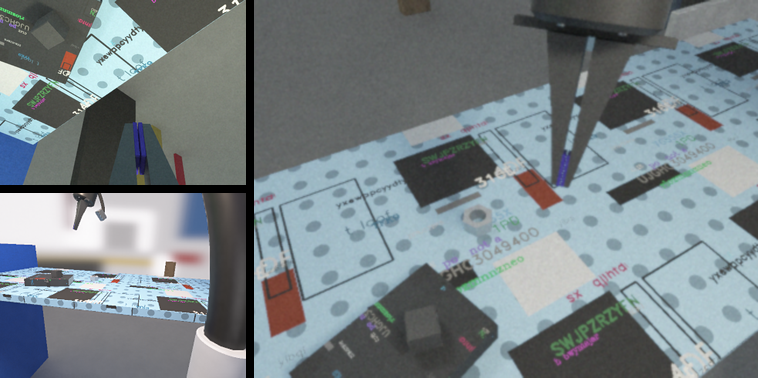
- Work out how far the surface at x=211, y=145 is from the camera's viewpoint.
- 2.35 m
- Is the book at pixel x=30, y=48 in front of the block at pixel x=50, y=30, as seen from the camera? Return a boolean.
- false
- Which is the more distant of the surface at x=227, y=59 and the surface at x=64, y=4?
- the surface at x=227, y=59
- Give the depth of the surface at x=172, y=143 relative to the camera.
- 2.37 m
